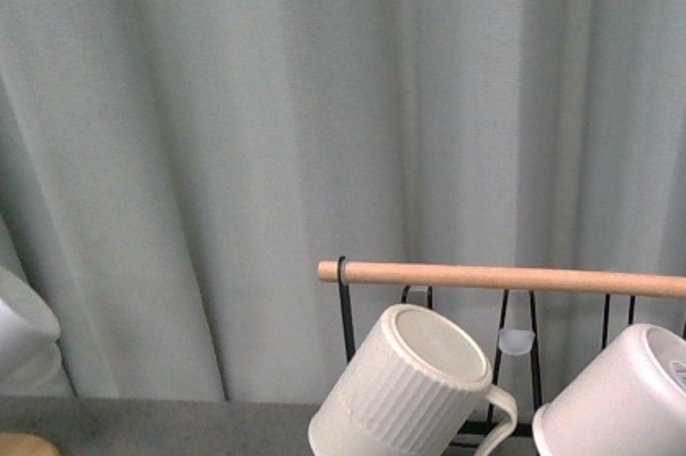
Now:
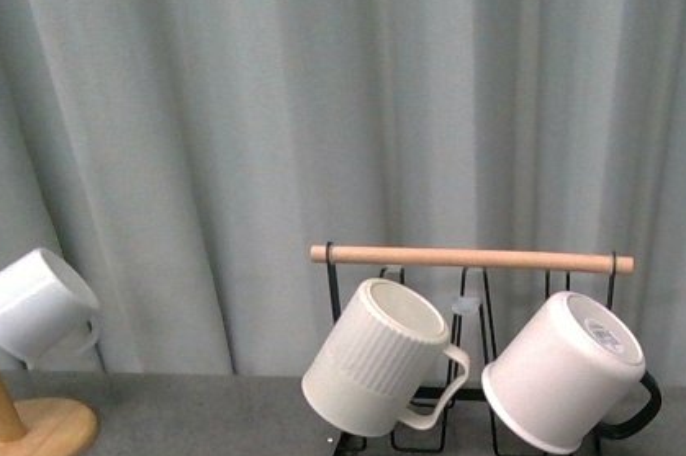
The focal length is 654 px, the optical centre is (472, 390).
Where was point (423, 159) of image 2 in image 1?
[452, 151]
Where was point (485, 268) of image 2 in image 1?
[534, 289]
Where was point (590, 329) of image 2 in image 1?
[676, 375]
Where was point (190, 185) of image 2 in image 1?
[171, 181]
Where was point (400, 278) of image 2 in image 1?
[427, 299]
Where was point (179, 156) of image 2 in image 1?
[156, 146]
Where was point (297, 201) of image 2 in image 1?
[299, 202]
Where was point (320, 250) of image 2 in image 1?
[330, 267]
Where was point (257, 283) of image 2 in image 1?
[253, 297]
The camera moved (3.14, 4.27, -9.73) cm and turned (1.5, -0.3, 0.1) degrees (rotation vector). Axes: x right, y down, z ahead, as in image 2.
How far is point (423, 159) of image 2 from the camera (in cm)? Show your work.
Same point in image 1: (452, 151)
Lens distortion: small
Without the rotation = (452, 151) rotated by (-1.5, 0.3, -0.1) degrees = (455, 170)
Parallax in x = 455 − 423 = 32 px
Pixels from centre = 455 − 472 = -17 px
Depth = (focal length × move right − pixels from centre × move ahead) ÷ parallax = (654 × 3.14 − (-17) × (-9.73)) ÷ 32 = (2053.56 − 165.41) ÷ 32 = 1888.15 ÷ 32 = 59.0 cm
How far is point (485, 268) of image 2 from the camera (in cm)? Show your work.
Same point in image 1: (534, 289)
Lens distortion: small
Without the rotation = (534, 289) rotated by (-1.5, 0.3, -0.1) degrees = (537, 306)
Parallax in x = 537 − 485 = 52 px
Pixels from centre = 537 − 472 = 65 px
Depth = (focal length × move right − pixels from centre × move ahead) ÷ parallax = (654 × 3.14 − 65 × (-9.73)) ÷ 52 = (2053.56 − (-632.45)) ÷ 52 = 2686.01 ÷ 52 = 51.7 cm
